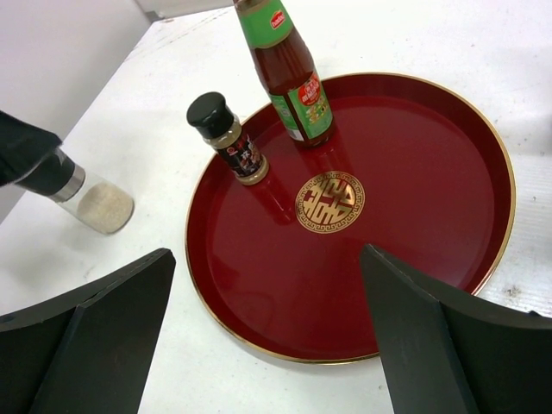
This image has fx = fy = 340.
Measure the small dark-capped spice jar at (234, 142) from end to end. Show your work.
Actual size ≈ 10.8 cm
Edges: (197, 99), (264, 176)
Size in pixels = sqrt((264 - 197)^2 + (176 - 99)^2) = 102 px
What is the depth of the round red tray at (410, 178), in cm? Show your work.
Actual size ≈ 29.2 cm
Edges: (203, 302), (490, 125)
Size in pixels = sqrt((490 - 203)^2 + (302 - 125)^2) = 337 px
Depth = focal length * actual size / size in pixels = 340 * 29.2 / 337 = 29.5 cm
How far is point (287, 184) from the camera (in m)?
0.365
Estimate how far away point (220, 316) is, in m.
0.298
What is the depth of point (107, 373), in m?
0.091
